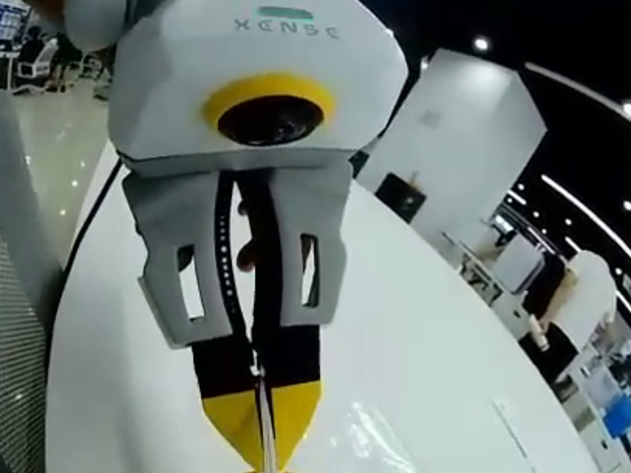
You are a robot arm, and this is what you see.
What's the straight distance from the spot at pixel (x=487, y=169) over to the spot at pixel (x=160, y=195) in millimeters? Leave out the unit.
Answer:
2290
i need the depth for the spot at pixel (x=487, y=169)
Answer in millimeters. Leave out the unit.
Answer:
1978
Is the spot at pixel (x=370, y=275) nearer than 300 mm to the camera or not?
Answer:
nope
